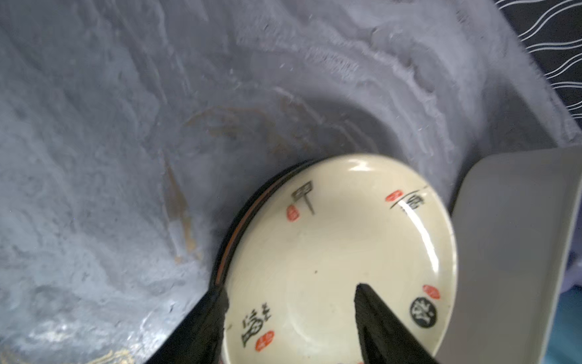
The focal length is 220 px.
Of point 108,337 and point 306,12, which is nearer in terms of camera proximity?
point 108,337

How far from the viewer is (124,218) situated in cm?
11.5

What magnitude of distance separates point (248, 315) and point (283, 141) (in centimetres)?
9.4

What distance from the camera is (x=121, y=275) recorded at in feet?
0.383

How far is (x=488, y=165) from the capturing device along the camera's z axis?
0.647 feet

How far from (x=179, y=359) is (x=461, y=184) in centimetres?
24.6

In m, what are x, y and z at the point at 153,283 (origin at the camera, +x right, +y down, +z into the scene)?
(-0.074, 0.050, 0.123)

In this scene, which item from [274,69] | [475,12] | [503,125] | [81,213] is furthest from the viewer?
[503,125]

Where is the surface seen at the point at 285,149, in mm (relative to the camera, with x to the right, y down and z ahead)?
(-4, -20, 145)

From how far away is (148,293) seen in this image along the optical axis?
122 mm

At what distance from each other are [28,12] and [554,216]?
0.304 meters

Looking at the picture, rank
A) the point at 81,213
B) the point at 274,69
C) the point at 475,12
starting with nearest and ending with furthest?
the point at 81,213 < the point at 274,69 < the point at 475,12

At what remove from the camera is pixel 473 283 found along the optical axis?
0.560 feet

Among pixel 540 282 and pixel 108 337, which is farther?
pixel 540 282

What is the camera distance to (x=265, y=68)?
0.447 feet

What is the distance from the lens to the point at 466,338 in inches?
6.37

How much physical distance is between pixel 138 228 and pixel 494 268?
0.764 feet

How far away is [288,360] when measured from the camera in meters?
0.134

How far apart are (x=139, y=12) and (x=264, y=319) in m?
0.164

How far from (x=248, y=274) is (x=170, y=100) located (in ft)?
0.311

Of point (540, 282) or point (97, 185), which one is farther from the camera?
point (540, 282)

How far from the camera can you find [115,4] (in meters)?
0.106

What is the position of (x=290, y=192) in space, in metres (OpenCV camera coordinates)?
(0.000, 0.005, 0.116)
